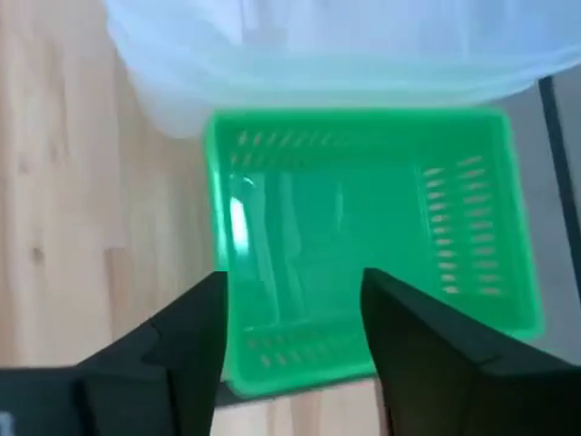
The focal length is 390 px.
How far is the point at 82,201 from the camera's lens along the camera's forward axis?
0.32 metres

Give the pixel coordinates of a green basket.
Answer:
(374, 244)

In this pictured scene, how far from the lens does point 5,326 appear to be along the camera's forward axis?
0.29 meters

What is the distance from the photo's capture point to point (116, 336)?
1.043 feet

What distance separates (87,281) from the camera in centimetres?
31.4

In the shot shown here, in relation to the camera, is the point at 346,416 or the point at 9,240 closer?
the point at 9,240

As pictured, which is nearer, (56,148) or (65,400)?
(65,400)

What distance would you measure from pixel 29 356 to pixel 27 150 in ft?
0.56

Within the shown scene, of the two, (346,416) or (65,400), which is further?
(346,416)

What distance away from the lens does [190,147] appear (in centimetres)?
35.7

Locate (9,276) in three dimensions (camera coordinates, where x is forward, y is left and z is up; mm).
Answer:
(294, 227, -47)

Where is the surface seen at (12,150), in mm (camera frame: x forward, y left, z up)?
(304, 232, 56)

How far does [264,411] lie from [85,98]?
1.060ft

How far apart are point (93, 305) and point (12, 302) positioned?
6.2 centimetres

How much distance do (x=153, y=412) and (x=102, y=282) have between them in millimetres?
305

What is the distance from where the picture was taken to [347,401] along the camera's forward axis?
15.06 inches

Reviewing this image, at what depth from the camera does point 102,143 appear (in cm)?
33.0

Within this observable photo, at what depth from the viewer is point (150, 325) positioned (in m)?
0.07
